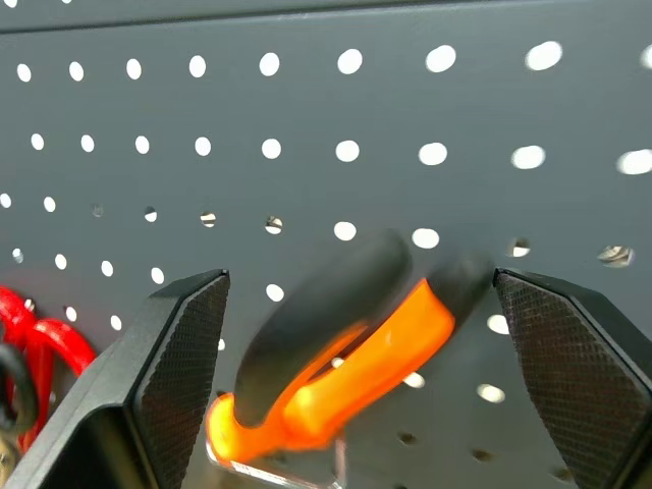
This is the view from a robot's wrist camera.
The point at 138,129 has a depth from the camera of 14.4 cm.
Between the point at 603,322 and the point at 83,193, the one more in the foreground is the point at 603,322.
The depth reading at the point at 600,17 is 9.5 cm.
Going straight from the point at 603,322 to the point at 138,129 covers 14.8 cm.
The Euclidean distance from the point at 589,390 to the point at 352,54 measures 9.9 cm.
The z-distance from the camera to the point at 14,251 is 17.9 cm.
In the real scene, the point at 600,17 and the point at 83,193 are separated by 17.8 cm, point to point.
